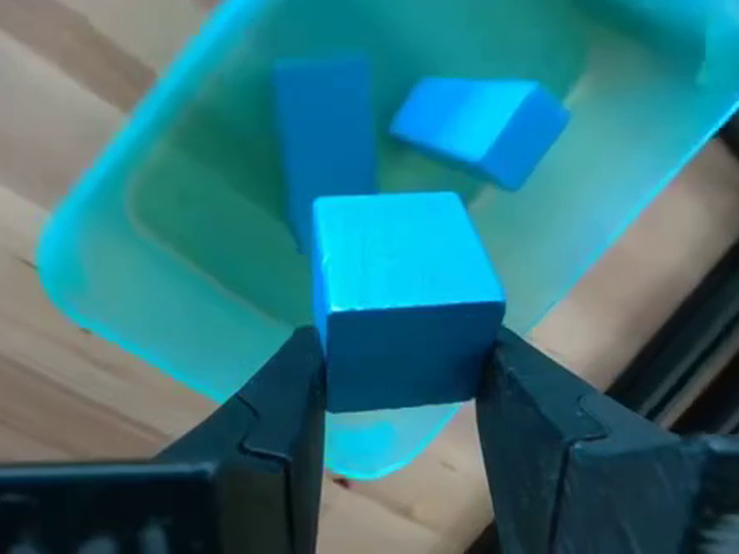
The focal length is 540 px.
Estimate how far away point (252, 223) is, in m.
0.209
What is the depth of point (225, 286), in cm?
21.4
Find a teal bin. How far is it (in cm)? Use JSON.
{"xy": [641, 30], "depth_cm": 19.8}
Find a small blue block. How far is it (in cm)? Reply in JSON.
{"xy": [327, 130], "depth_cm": 17.0}
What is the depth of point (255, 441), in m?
0.063
